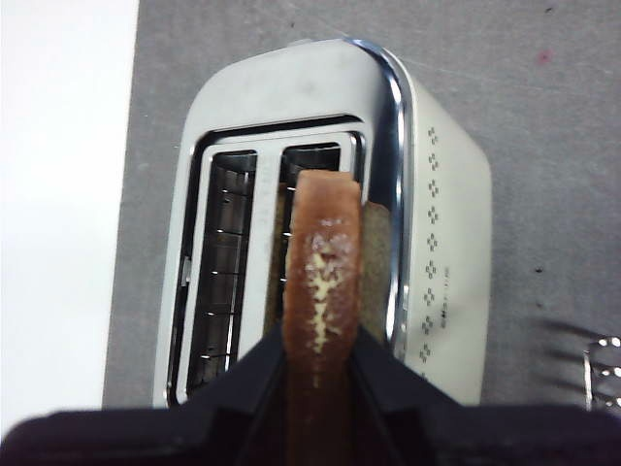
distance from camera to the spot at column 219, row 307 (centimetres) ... 27.2
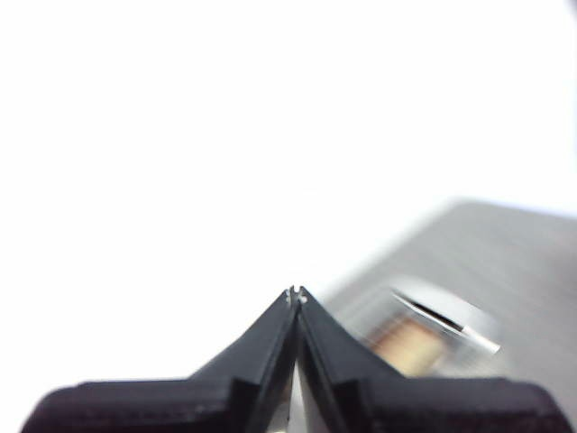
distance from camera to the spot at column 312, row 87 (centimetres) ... 83.8
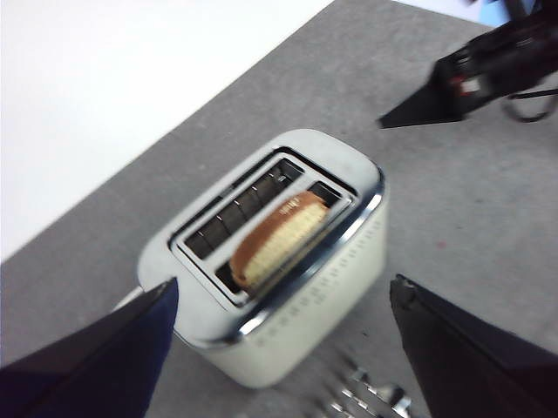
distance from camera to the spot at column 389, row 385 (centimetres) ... 45.0
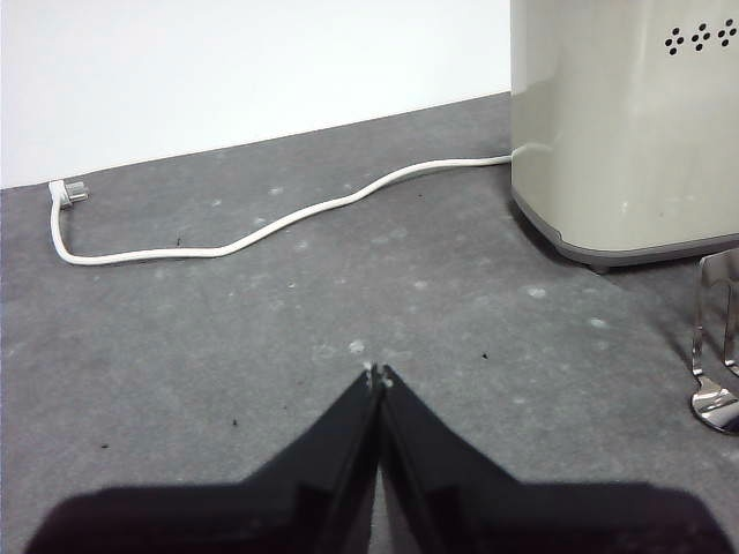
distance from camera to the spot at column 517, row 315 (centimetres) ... 33.3
